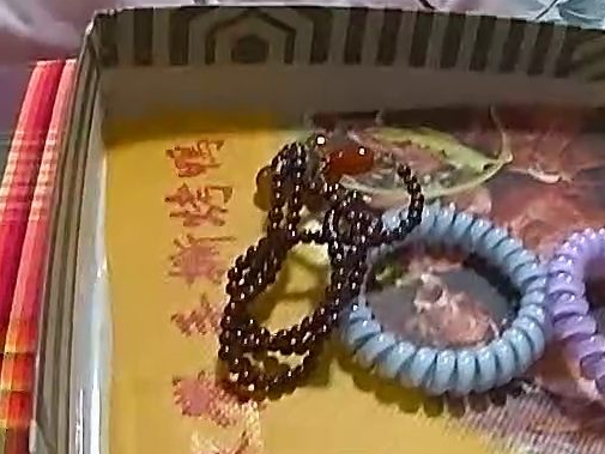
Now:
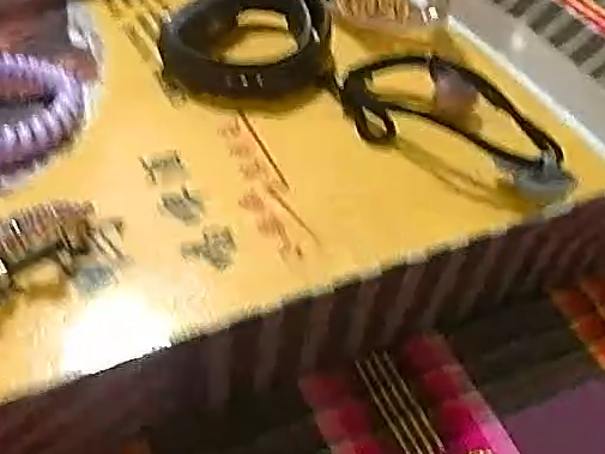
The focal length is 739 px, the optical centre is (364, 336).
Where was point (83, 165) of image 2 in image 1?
out of view
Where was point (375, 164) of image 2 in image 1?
out of view
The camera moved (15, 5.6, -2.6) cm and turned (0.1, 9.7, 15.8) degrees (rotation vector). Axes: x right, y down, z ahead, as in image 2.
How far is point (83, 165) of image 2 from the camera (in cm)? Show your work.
Match in image 1: out of view, so can't triangulate
Depth by eye ≈ 20.3 cm
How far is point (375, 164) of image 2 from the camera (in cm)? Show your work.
Match in image 1: out of view, so can't triangulate
Depth by eye ≈ 22.0 cm
